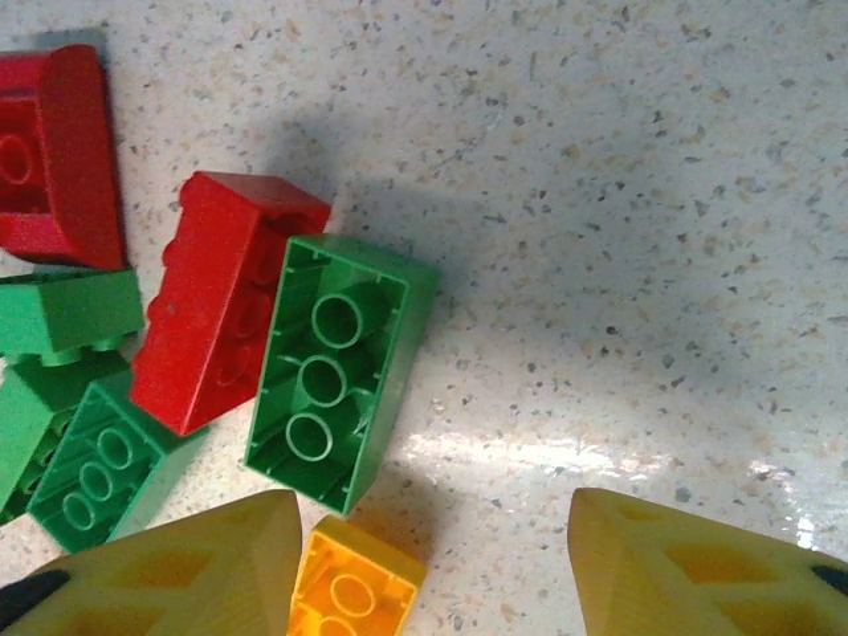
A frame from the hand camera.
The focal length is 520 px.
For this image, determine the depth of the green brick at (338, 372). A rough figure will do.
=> Around 5 inches.
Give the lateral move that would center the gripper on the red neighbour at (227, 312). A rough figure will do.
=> I'd say 2 inches to the left.
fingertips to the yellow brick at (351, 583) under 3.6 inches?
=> Yep.
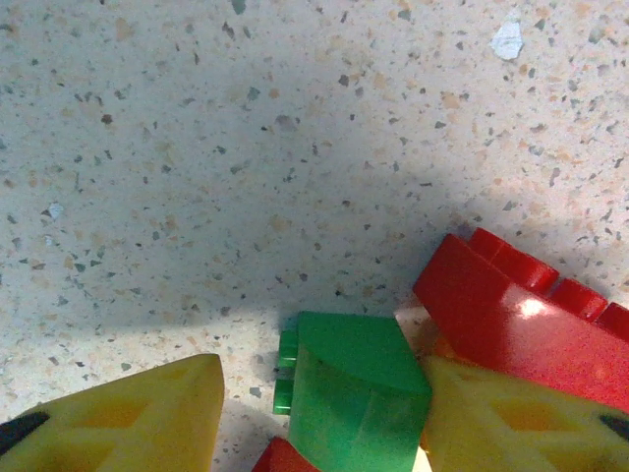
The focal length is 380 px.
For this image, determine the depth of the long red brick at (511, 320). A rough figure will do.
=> Around 3 inches.
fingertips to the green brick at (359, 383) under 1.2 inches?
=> Yep.
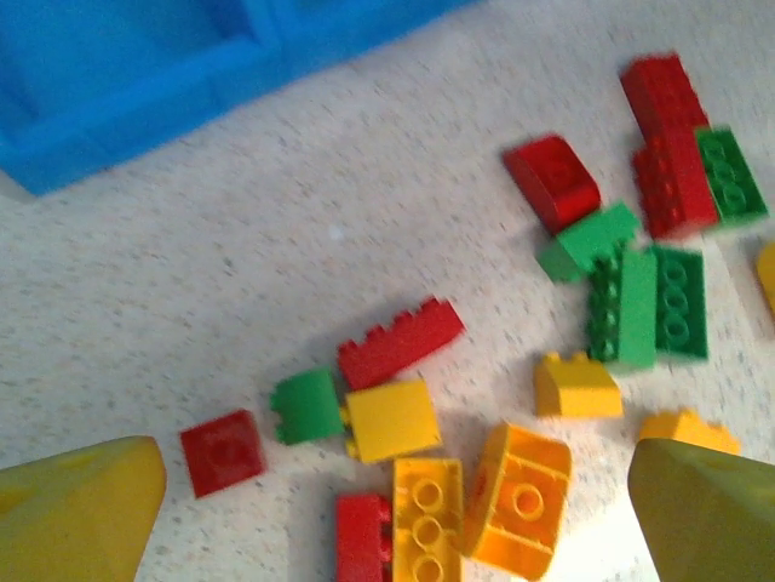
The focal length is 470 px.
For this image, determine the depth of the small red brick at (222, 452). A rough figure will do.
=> Around 9 inches.
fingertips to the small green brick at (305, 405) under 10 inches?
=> Yep.
